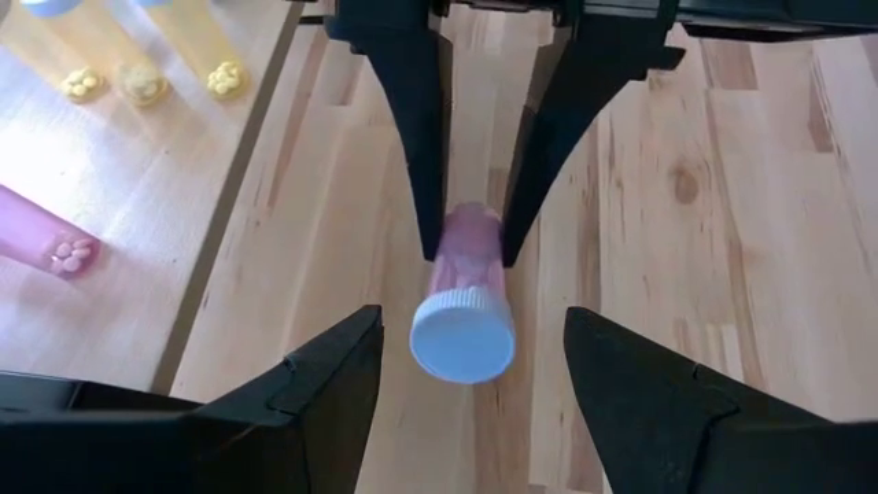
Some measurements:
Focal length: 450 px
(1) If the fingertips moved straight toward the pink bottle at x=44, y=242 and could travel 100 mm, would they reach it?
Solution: No
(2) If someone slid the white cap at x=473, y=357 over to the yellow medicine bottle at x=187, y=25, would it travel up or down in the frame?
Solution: up
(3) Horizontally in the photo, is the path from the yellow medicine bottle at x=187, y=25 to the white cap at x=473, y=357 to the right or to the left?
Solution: right
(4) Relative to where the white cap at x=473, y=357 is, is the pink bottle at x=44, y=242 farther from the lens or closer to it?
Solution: farther
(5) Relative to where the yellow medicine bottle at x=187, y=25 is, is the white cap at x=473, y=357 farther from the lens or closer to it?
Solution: closer
